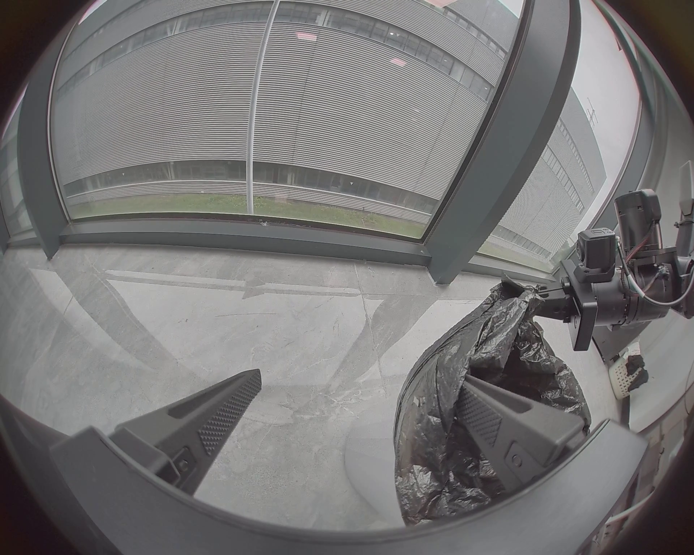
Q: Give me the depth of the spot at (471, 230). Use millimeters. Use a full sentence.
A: The distance from the camera to the spot at (471, 230) is 375mm.
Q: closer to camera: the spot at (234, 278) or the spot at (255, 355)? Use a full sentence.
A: Between the spot at (234, 278) and the spot at (255, 355), the one that comes first in depth is the spot at (255, 355).
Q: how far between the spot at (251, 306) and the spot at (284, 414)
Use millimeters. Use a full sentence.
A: A string stretched from the spot at (251, 306) to the spot at (284, 414) would measure 212mm.
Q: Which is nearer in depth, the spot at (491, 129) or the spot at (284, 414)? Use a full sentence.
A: Of the spot at (284, 414) and the spot at (491, 129), the one nearer the lens is the spot at (284, 414).
